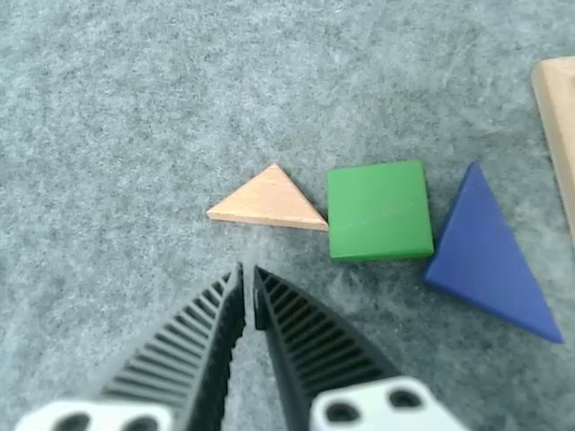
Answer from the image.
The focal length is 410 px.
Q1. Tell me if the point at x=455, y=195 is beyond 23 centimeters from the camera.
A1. no

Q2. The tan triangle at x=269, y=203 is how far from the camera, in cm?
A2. approximately 16.6 centimeters

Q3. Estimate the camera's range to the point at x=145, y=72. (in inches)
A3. approximately 7.8 inches

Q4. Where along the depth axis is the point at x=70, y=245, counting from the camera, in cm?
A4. approximately 18.4 centimeters

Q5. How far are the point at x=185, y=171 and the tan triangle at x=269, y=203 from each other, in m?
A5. approximately 0.045 meters

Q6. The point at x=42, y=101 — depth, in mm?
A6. approximately 204 millimeters

